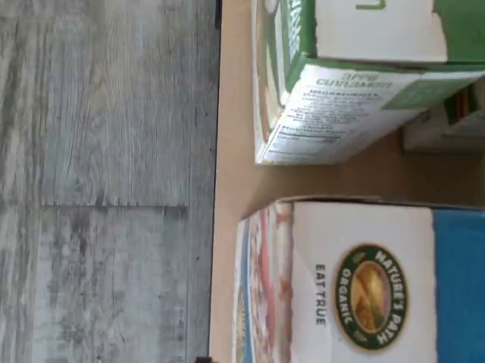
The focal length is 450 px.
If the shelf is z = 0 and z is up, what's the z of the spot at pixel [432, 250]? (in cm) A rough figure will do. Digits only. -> 20
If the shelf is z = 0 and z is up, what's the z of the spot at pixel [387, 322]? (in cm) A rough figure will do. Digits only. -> 21
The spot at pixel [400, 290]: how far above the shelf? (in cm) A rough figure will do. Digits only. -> 20
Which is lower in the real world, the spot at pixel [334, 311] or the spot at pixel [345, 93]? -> spot at pixel [345, 93]
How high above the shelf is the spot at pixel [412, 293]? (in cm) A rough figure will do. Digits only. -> 20
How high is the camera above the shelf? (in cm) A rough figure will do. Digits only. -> 34
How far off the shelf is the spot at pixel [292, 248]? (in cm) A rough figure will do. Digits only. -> 20
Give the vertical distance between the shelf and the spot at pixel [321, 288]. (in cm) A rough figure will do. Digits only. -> 21
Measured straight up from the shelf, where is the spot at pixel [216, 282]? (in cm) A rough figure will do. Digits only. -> 0
